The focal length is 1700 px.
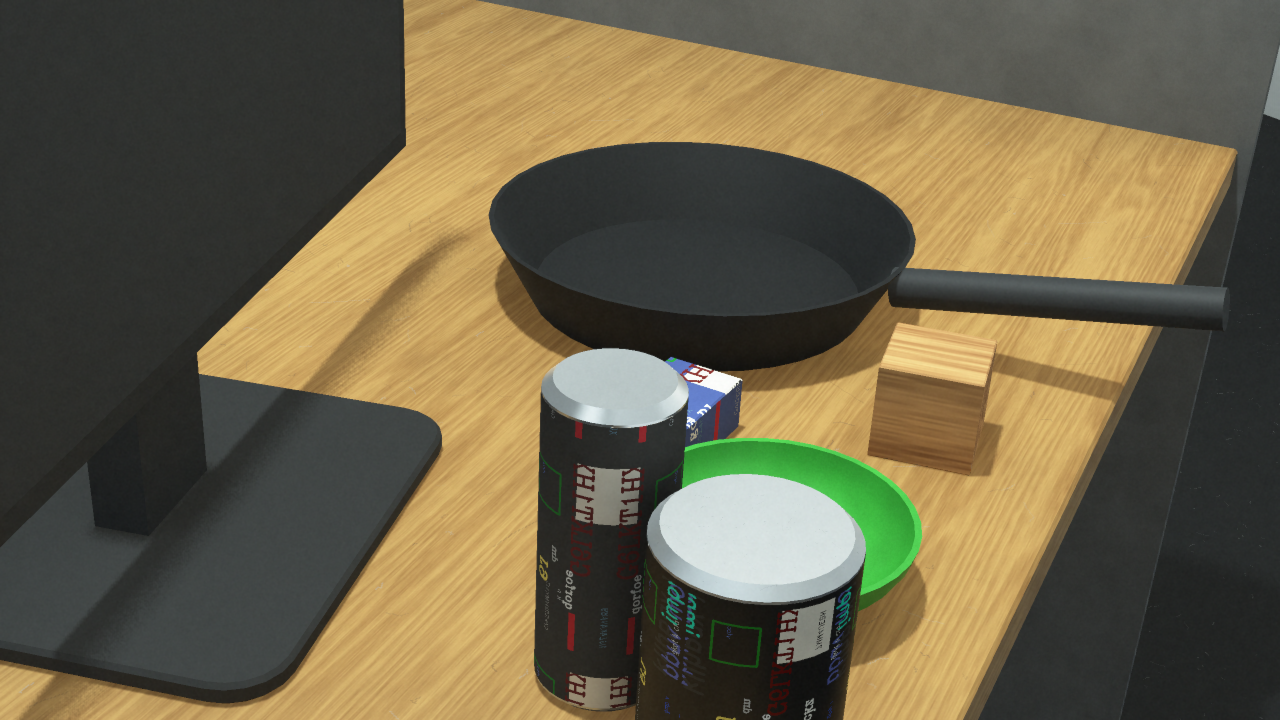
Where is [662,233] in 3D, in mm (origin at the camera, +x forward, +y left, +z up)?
(1039, -14, 77)

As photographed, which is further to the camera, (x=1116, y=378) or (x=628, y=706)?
(x=1116, y=378)

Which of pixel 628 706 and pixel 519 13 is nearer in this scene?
pixel 628 706

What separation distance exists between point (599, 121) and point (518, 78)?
0.105 meters

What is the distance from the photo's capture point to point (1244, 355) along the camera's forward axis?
2316mm

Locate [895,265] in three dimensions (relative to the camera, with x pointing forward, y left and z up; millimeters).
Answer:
(942, -142, 52)

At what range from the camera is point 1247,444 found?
210.3cm

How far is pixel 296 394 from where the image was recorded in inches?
32.80

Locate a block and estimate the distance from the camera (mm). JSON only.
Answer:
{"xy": [931, 398], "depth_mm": 804}

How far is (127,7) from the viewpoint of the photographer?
0.617 meters

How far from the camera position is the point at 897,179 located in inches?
45.13

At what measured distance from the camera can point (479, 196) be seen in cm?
108.5

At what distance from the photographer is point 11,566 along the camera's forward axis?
2.291 feet

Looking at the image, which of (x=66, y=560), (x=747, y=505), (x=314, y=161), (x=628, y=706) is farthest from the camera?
(x=314, y=161)

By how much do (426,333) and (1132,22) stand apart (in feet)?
1.991

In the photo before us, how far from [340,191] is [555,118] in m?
0.386

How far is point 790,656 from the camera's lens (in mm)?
554

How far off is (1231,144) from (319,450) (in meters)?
0.753
